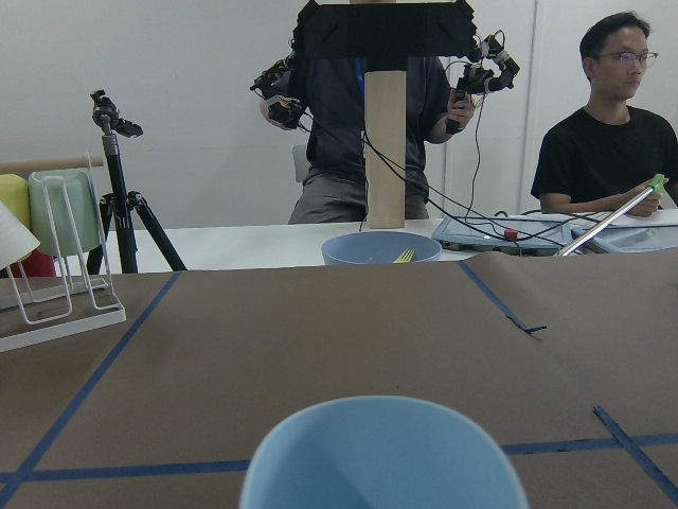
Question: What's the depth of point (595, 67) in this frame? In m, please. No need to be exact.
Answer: 1.60 metres

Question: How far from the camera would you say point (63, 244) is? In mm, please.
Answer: 524 millimetres

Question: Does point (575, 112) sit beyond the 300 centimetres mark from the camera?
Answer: no

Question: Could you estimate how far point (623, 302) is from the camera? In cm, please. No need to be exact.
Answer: 55 centimetres

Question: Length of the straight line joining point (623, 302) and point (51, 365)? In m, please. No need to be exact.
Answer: 0.59 metres

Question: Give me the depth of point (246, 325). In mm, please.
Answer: 522 millimetres

